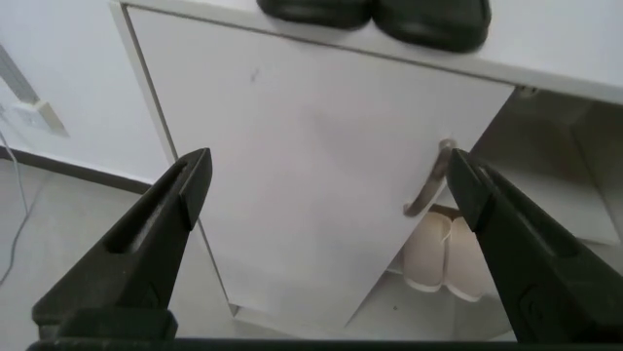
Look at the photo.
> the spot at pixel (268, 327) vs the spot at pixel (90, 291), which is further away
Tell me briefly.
The spot at pixel (268, 327), by depth.
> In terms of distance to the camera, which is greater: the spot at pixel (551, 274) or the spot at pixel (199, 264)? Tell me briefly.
The spot at pixel (199, 264), it's more distant.
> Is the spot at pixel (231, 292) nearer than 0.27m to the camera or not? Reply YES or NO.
NO
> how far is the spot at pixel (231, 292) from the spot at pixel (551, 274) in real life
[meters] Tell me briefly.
roughly 0.67m
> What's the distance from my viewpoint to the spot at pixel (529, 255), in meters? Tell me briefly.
Approximately 0.08m.
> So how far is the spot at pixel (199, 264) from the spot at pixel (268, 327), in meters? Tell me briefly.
~0.23m
